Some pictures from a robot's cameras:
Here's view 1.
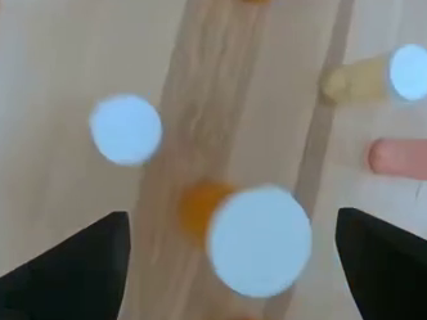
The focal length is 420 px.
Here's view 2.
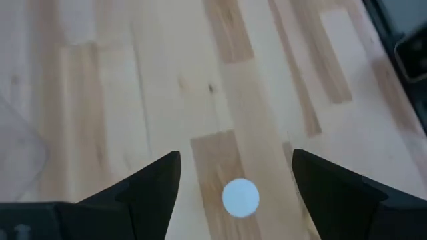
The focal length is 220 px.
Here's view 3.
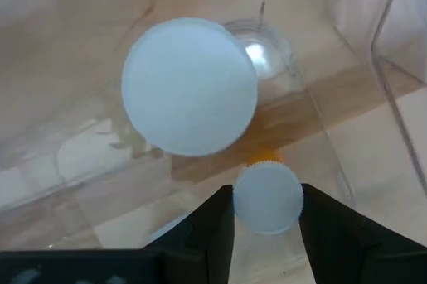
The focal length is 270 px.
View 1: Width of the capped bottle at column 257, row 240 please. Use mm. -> Approx. 43 millimeters.
